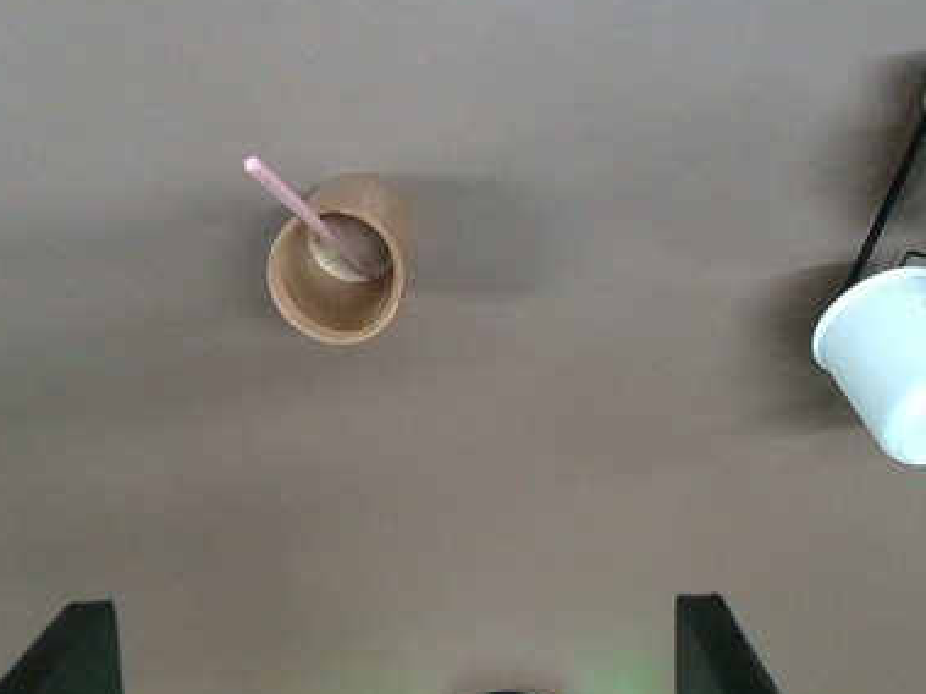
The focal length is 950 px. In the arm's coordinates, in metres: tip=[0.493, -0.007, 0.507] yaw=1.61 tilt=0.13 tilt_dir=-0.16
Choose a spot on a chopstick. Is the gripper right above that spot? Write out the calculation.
Chopstick: at (304, 213)
Going straight down, the gripper lands at: (458, 171)
Error right in the image ≈ -0.083 m
Error up in the image ≈ -0.003 m
Image right, in the arm's axes = (cos(yaw), sin(yaw)) = (cos(1.61), sin(1.61)) = (-0.039, 0.999)
Image up, in the arm's axes = (-sin(yaw), cos(yaw)) = (-0.999, -0.039)
Move = error right × image right + error up × image up = -0.083 × (-0.039, 0.999) + (-0.003) × (-0.999, -0.039) = (0.006, -0.083) m
Target = tip + move = (0.493, -0.007) + (0.006, -0.083) = (0.499, -0.090) m
Length of the move = √(0.006² + (-0.083)²) = 0.083 m
Lined up (within 0.02 m)? 0.083 ≥ 0.02, so no
